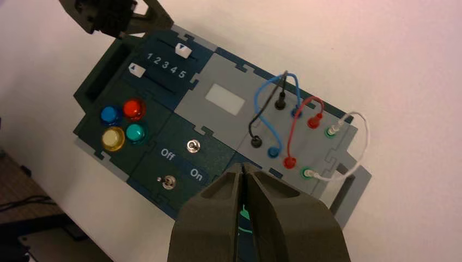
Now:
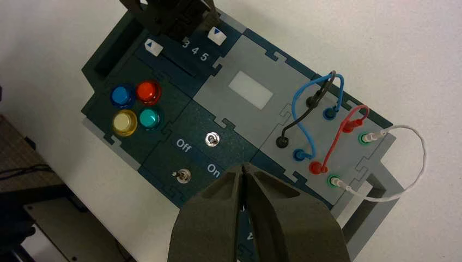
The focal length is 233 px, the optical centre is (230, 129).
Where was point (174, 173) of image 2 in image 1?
[159, 179]
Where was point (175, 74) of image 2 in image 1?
[157, 91]
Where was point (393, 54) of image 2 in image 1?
[353, 60]
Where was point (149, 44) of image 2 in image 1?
[132, 67]
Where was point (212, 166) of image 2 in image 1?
[195, 171]
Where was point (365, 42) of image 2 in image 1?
[328, 52]
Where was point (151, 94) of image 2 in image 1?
[135, 110]
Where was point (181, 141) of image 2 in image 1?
[165, 150]
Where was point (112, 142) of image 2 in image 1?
[102, 158]
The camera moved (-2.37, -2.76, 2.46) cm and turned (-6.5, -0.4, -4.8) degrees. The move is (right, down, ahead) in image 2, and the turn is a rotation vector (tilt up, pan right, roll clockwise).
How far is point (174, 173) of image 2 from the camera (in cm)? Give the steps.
In image 1: (159, 179)
Lens distortion: small
Corrected for the turn = (159, 179) rotated by (6.5, 0.4, 4.8) degrees = (159, 146)
Disparity in y = 146 - 173 = -27 px
Pixels from centre = 146 - 129 = 17 px
Depth = (focal length * move down - pixels from centre * move ahead) / disparity = (233 * (-2.76) - 17 * 2.46) / (-27) = (-643.08 - 41.82) / (-27) = -684.9 / (-27) = 25.4 cm
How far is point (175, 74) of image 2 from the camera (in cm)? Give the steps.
In image 1: (157, 91)
Lens distortion: small
Corrected for the turn = (157, 91) rotated by (6.5, 0.4, 4.8) degrees = (161, 57)
Disparity in y = 57 - 74 = -17 px
Pixels from centre = 57 - 129 = -72 px
Depth = (focal length * move down - pixels from centre * move ahead) / disparity = (233 * (-2.76) - (-72) * 2.46) / (-17) = (-643.08 - (-177.12)) / (-17) = -465.96 / (-17) = 27.4 cm
